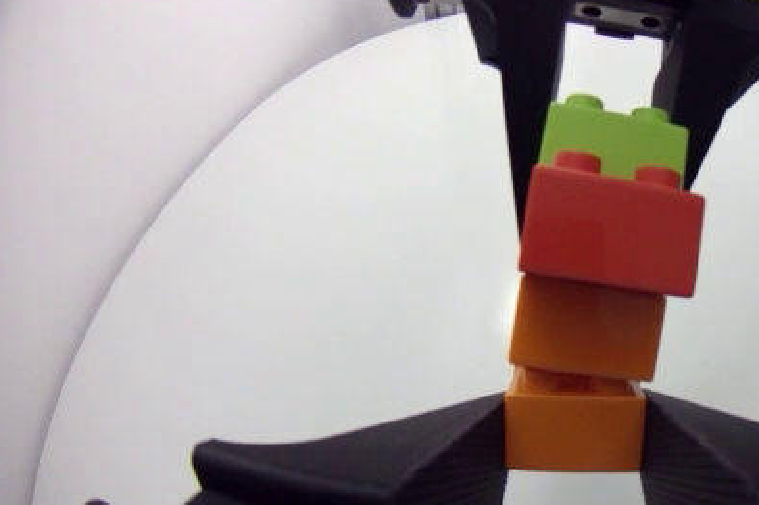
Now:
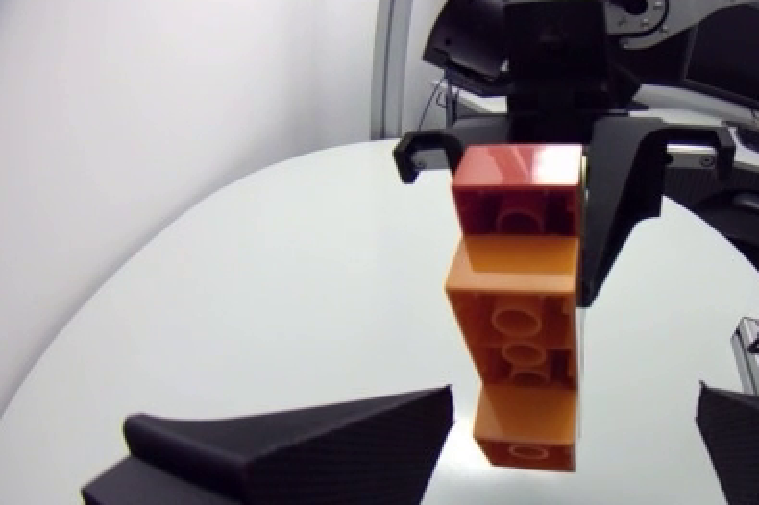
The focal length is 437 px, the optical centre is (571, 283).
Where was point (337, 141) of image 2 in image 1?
[390, 26]
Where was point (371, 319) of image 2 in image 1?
[426, 185]
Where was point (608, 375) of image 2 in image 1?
hidden
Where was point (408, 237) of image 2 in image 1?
[463, 104]
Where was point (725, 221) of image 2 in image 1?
out of view
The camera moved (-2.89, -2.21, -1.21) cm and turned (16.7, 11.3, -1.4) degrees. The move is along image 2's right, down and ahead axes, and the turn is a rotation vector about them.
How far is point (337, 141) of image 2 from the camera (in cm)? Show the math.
In image 1: (390, 26)
Lens distortion: too large to triangulate
Estimated depth ≈ 102.6 cm
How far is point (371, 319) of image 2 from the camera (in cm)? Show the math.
In image 1: (426, 185)
Lens distortion: too large to triangulate
Estimated depth ≈ 43.4 cm
